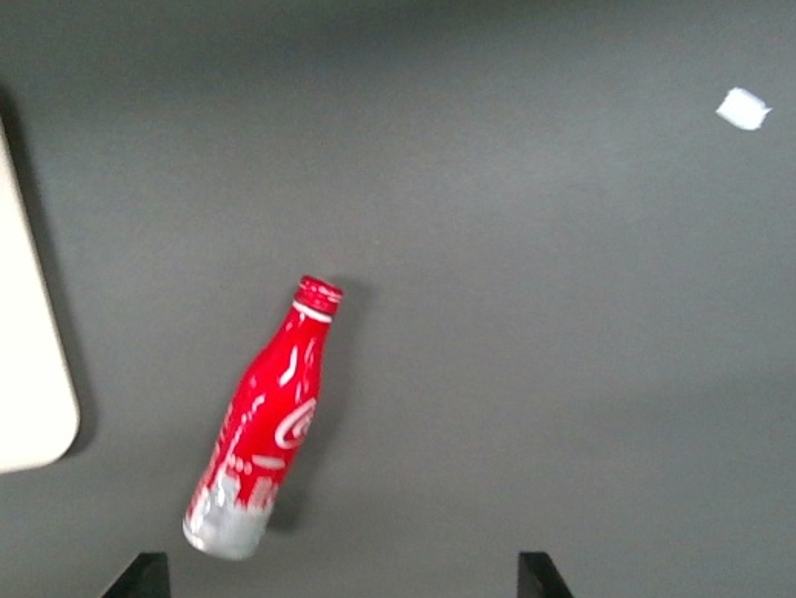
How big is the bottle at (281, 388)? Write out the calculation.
Actual size ≈ 18.9 cm
Opposite edges: (209, 552), (328, 283)
Apparent size = √((328 - 209)² + (552 - 283)²) = 294 px
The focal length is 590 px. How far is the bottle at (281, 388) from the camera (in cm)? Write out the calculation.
Depth = focal length × actual size / apparent size = 590 × 18.9 / 294 = 37.9 cm
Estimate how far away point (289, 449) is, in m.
0.38
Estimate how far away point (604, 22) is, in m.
0.38
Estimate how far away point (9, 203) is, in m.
0.39
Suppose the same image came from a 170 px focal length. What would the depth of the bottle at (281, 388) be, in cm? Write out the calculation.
Depth = focal length × actual size / apparent size = 170 × 18.9 / 294 = 10.9 cm
